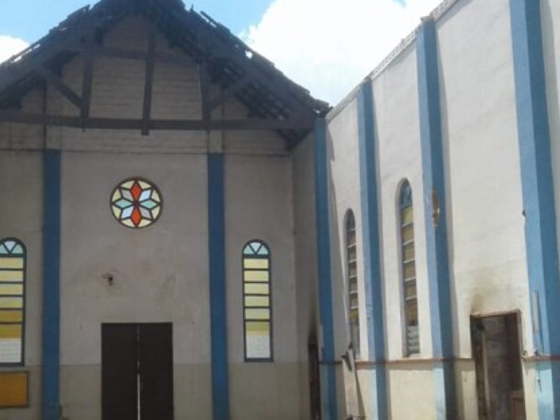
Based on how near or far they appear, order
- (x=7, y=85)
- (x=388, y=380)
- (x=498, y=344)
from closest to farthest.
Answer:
(x=498, y=344)
(x=388, y=380)
(x=7, y=85)

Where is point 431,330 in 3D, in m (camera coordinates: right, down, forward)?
(2.10, 1.68, 12.42)

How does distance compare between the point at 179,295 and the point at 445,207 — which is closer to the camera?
the point at 445,207

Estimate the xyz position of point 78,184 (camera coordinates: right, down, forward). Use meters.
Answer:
(-4.21, -0.54, 18.37)

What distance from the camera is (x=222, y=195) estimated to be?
62.2ft

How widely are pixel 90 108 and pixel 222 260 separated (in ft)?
14.1

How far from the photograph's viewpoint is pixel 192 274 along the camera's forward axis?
18647mm

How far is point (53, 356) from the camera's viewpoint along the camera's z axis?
17467mm

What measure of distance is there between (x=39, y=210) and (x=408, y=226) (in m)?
8.22

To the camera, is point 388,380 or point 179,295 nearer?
point 388,380

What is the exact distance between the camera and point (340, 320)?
640 inches

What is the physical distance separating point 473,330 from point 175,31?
9.98 m

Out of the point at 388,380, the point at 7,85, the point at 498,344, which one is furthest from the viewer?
the point at 7,85

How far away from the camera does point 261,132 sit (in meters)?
19.4

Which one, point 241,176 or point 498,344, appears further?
point 241,176

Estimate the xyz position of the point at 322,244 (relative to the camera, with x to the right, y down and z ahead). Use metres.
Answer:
(0.82, 0.67, 16.96)

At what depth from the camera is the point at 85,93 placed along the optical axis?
1670 cm

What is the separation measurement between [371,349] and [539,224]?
5356 mm

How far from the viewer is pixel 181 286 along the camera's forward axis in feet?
61.0

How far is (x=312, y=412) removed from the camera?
1771cm

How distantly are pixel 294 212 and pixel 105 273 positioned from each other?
14.0 feet

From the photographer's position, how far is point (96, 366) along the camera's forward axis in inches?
703

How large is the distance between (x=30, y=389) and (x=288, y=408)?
17.5 feet
